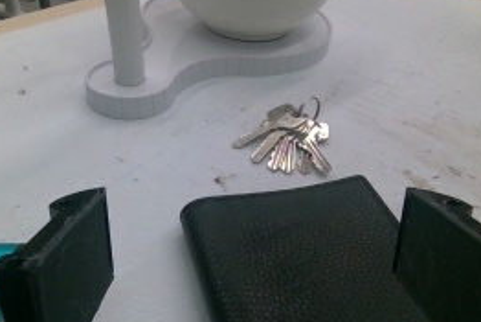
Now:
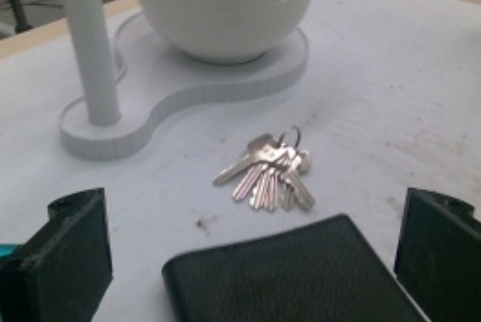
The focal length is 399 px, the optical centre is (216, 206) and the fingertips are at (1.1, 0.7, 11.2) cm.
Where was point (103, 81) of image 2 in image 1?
[132, 44]
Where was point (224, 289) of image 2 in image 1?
[242, 231]
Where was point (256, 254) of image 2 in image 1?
[273, 205]
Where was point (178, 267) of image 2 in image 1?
[197, 210]
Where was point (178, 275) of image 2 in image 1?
[197, 216]
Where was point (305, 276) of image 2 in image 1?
[320, 227]
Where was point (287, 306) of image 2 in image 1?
[302, 250]
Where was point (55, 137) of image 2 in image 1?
[81, 96]
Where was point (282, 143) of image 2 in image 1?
[302, 112]
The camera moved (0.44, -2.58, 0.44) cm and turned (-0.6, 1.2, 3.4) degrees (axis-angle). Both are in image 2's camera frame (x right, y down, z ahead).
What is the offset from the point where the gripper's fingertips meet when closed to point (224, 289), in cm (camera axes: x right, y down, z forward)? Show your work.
Match in image 1: (242, 231)
Lens distortion: small
Corrected for the turn = (242, 231) rotated by (0.6, -1.2, -3.4) degrees = (235, 225)
Parallax in y = 225 − 289 = -64 px
Pixels from centre = 225 − 206 = 19 px
Depth = (focal length × move down − pixels from centre × move ahead) / parallax = (399 × (-2.58) − 19 × 0.44) / (-64) = (-1029.42 − 8.36) / (-64) = -1037.78 / (-64) = 16.2 cm
Right of the camera = (x − centre x) × depth / focal length = (224 − 216) × 16.2 / 399 = 0.3 cm
Down from the camera = (y − centre y) × depth / focal length = (289 − 206) × 16.2 / 399 = 3.4 cm
Offset = (right, down, depth) − fingertips = (0.3, 3.4, 16.2) − (1.1, 0.7, 11.2) = (-0.8, 2.7, 5.0) cm
Would closing now pinch that exact spot? no
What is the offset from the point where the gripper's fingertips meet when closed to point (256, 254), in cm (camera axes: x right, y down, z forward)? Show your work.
Match in image 1: (273, 205)
Lens distortion: small
Corrected for the turn = (273, 205) rotated by (0.6, -1.2, -3.4) degrees = (264, 198)
Parallax in y = 198 − 254 = -56 px
Pixels from centre = 198 − 206 = -8 px
Depth = (focal length × move down − pixels from centre × move ahead) / parallax = (399 × (-2.58) − (-8) × 0.44) / (-56) = (-1029.42 − (-3.52)) / (-56) = -1025.9 / (-56) = 18.3 cm
Right of the camera = (x − centre x) × depth / focal length = (256 − 216) × 18.3 / 399 = 1.8 cm
Down from the camera = (y − centre y) × depth / focal length = (254 − 206) × 18.3 / 399 = 2.2 cm
Offset = (right, down, depth) − fingertips = (1.8, 2.2, 18.3) − (1.1, 0.7, 11.2) = (0.7, 1.5, 7.1) cm
Would closing now pinch that exact spot? no
